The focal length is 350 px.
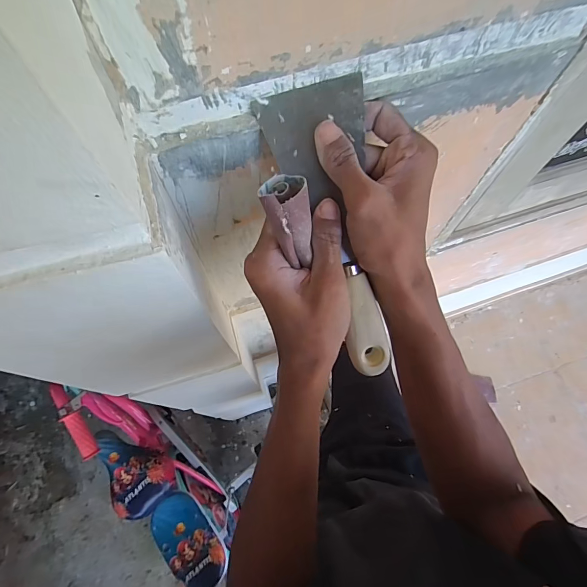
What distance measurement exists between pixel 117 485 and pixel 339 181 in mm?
892

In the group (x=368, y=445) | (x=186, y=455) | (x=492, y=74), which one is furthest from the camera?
(x=186, y=455)

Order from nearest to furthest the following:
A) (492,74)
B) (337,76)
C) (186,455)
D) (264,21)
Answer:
(264,21)
(337,76)
(492,74)
(186,455)

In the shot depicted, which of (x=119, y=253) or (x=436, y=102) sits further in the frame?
(x=436, y=102)

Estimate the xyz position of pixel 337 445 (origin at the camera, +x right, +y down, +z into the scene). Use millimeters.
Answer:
(73, 249, 580)

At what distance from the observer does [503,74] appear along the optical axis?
0.851 feet

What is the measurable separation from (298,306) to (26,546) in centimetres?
161.2

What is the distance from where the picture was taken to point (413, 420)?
30.8 centimetres

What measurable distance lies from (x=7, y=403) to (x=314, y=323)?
64.47 inches

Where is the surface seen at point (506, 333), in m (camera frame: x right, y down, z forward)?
(0.750, 0.142, 1.245)

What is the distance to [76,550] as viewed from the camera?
3.977 ft

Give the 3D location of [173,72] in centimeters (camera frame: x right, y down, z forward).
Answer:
(-6.1, -11.2, 17.9)

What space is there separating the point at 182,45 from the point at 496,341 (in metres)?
1.33

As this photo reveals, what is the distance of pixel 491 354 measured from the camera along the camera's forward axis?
121.0cm

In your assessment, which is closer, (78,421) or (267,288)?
(267,288)

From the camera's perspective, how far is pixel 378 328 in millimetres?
264

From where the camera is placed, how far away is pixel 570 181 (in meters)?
0.52

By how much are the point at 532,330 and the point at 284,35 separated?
1.39 meters

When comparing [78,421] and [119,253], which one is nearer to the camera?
[119,253]

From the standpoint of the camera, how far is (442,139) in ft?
1.01

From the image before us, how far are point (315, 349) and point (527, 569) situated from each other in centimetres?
21.1

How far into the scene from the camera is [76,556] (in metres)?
1.20

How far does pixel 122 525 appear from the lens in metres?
1.24
